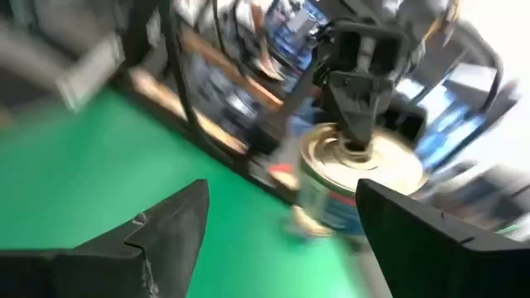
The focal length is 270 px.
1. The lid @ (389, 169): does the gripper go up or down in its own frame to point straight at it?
Down
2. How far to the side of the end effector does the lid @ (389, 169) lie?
8.5 centimeters right
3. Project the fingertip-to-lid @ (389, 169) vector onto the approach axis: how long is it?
Approximately 9.0 centimeters
